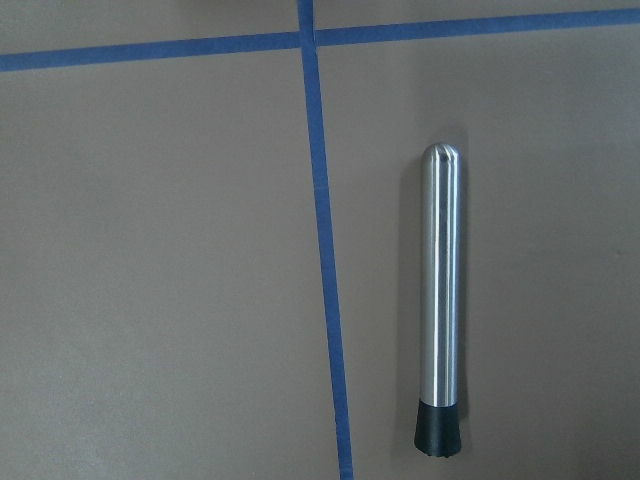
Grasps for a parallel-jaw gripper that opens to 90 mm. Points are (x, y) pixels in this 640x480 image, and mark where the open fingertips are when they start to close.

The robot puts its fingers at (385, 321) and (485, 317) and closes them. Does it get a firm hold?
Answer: Yes

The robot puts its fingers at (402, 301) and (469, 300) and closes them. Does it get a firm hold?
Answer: Yes

